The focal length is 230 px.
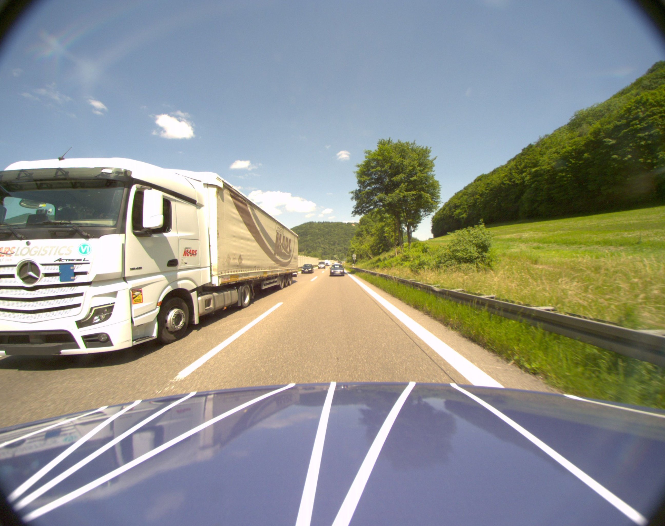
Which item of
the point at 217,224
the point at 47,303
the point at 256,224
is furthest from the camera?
the point at 256,224

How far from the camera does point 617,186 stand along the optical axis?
50368mm

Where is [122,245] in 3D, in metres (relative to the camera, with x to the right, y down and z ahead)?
(-3.41, -0.32, 3.78)

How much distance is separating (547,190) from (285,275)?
3485 inches

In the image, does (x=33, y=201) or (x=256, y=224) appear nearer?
(x=33, y=201)

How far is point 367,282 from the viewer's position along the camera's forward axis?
18.5 m

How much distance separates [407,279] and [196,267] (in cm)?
825

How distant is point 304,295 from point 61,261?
922 cm

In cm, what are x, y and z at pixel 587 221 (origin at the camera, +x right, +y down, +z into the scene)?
(3789, -659, 3488)

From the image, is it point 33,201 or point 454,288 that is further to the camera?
point 454,288

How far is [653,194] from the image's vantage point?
4727 centimetres

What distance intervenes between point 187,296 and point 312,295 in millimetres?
7177

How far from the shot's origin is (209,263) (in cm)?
625

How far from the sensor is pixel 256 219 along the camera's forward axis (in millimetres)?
9538

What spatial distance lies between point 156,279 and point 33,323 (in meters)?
1.63

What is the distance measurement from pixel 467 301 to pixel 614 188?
7394cm

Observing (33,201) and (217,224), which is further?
(217,224)

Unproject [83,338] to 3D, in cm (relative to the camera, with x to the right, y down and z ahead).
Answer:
(-377, 110, 352)

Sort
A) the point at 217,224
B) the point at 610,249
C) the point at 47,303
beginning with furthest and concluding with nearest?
the point at 610,249, the point at 217,224, the point at 47,303

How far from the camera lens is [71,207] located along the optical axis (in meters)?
5.02

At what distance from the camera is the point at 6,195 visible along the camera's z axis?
150 inches

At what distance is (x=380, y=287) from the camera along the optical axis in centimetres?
1307

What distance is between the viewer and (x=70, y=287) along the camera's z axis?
3509 millimetres
